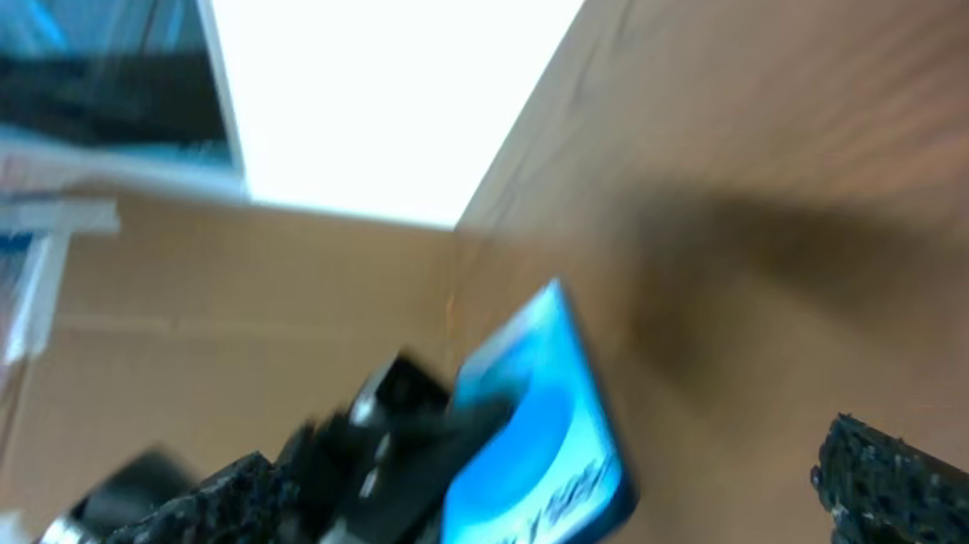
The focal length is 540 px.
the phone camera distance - 0.160 m.
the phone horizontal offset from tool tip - Right by 0.004 m.
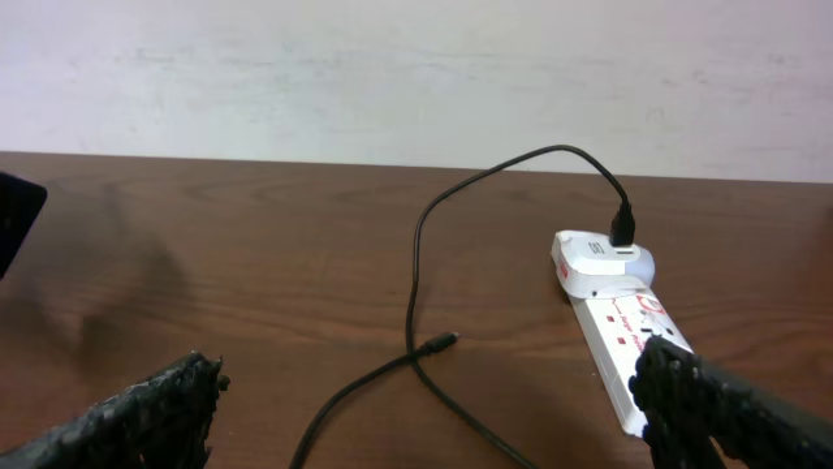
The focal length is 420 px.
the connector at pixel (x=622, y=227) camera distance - 0.327 m.
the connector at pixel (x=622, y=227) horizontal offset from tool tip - Right by 0.162 m.
